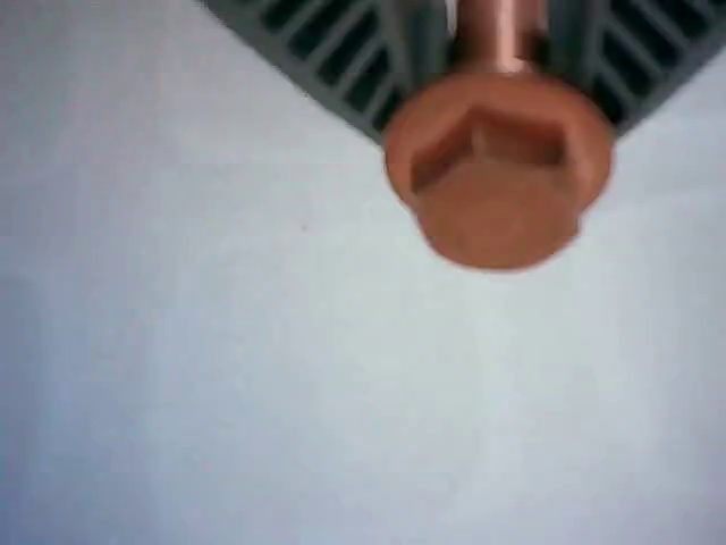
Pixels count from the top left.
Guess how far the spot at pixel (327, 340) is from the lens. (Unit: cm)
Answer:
about 21.2 cm
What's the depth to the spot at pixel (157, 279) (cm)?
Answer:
about 19.4 cm
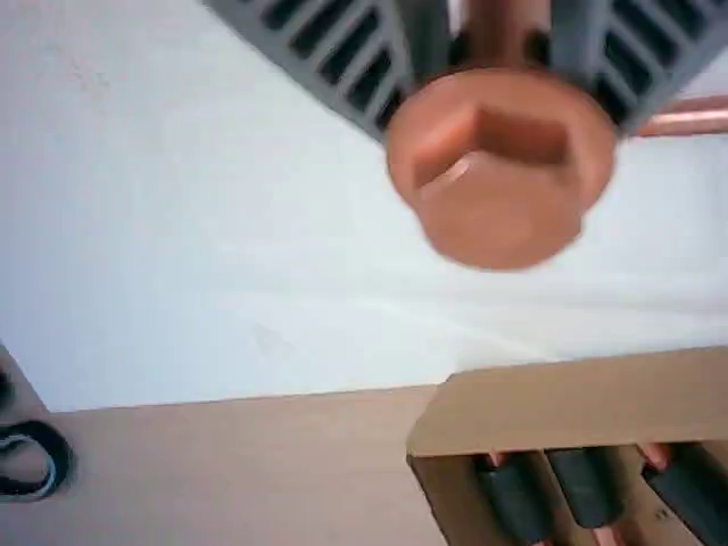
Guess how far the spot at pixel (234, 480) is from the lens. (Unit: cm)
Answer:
about 23.5 cm
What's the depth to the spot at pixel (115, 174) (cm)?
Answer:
about 21.2 cm
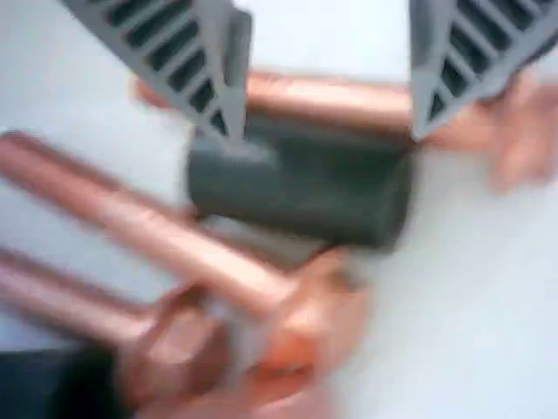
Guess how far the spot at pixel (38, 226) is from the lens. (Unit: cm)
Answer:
about 14.4 cm
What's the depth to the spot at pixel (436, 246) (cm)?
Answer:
about 15.7 cm
